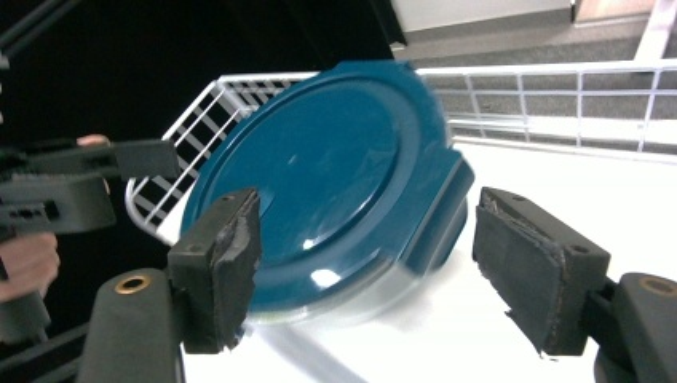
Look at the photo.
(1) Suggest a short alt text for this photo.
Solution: Blue-lidded container between gripper fingers
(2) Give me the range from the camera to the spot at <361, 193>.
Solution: 14.5 centimetres
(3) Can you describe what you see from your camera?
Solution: A container with a glossy dark blue lid sits tilted on a white surface, with my dark gripper fingers on either side of it. A white wire grid runs behind it, with grey flooring beyond. At the left edge, part of a hand shows next to some black equipment against a dark background.
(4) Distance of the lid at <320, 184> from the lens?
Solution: 16.4 centimetres
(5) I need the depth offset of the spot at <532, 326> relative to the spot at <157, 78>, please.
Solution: -104.2 centimetres
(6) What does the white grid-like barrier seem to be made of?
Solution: It looks like coated metal wire.
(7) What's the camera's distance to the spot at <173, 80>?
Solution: 115.4 centimetres
